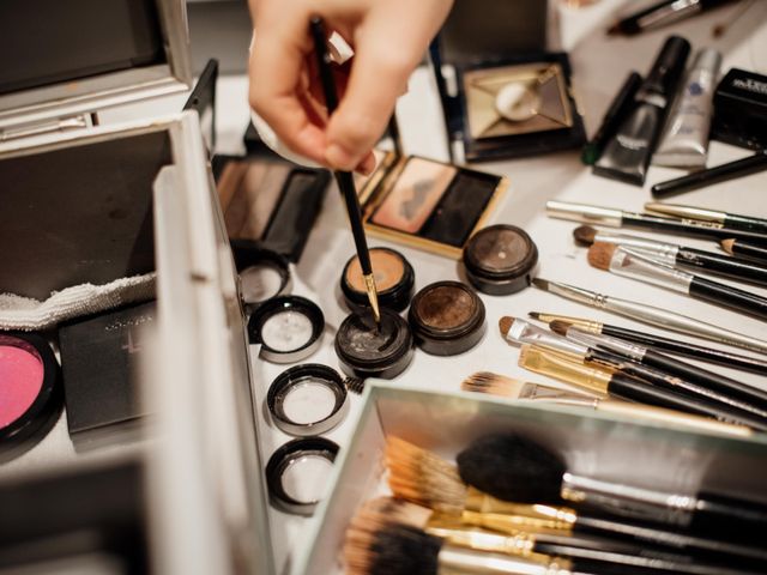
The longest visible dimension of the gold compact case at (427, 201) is 7.0 centimeters.
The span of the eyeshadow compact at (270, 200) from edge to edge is 6.1 centimeters.
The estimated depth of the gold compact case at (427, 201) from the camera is 59.6 centimeters.
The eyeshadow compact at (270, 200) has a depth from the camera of 60.9 centimeters.
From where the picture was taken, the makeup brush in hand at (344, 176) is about 48.5 centimeters away.
